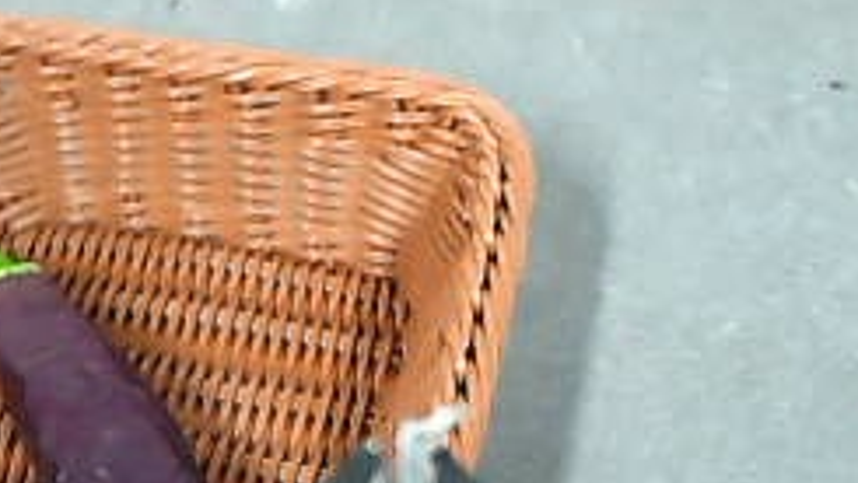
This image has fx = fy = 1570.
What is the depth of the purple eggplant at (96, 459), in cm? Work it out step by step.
Physical span: about 3.3 cm
Edge pixels: (46, 478), (180, 428)
Span in pixels = sqrt((180 - 46)^2 + (478 - 428)^2) = 143 px
Distance from the camera = focal length * physical span / span in pixels = 1570 * 3.3 / 143 = 36.2 cm
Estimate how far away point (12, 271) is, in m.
0.422
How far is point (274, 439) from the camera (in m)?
0.421
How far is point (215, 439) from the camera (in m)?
0.425
